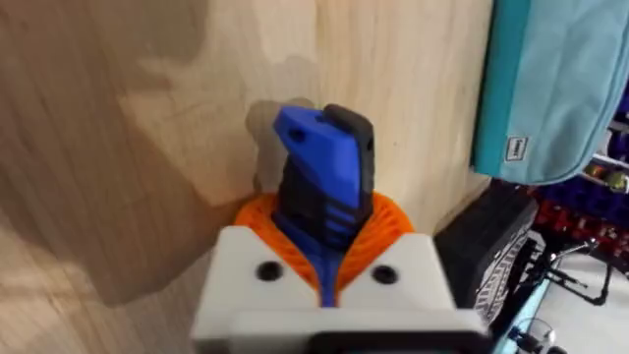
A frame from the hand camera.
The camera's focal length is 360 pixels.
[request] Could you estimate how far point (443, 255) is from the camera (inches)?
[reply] Maybe 15.2 inches.
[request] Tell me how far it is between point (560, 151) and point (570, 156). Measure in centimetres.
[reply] My estimate is 1.0 centimetres.
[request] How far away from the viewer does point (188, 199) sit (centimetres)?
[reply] I'd say 16.1 centimetres.
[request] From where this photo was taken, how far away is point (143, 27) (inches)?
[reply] Roughly 4.8 inches from the viewpoint.
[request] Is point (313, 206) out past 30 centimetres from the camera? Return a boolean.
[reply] false
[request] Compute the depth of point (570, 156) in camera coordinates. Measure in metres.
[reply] I'd say 0.345 metres.
